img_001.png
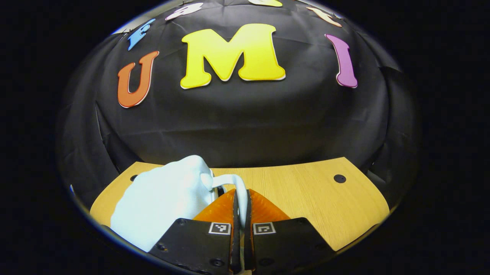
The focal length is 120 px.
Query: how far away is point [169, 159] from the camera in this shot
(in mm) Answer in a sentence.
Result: Looking through the camera, point [169, 159] is about 474 mm away.
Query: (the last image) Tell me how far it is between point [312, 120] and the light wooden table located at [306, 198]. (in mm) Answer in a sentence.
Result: Going straight from point [312, 120] to the light wooden table located at [306, 198] covers 291 mm.
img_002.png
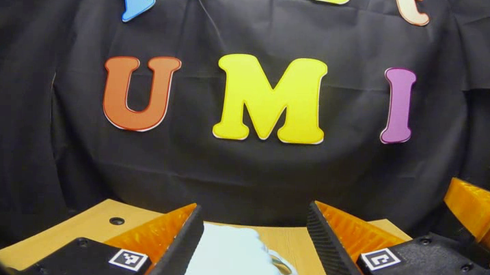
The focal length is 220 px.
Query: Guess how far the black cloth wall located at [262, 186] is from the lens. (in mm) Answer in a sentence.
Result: The photo places the black cloth wall located at [262, 186] at a depth of 669 mm.
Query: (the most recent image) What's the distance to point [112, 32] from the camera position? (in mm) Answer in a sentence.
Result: In camera coordinates, point [112, 32] has a depth of 653 mm.
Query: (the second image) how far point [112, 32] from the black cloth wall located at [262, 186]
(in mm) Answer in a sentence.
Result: A straight line from point [112, 32] to the black cloth wall located at [262, 186] would be 858 mm long.
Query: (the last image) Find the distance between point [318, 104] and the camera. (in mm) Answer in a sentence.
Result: The distance from the camera to point [318, 104] is 629 mm.
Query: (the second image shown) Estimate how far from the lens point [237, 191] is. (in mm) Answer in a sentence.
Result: Relative to the camera, point [237, 191] sits at a depth of 678 mm.
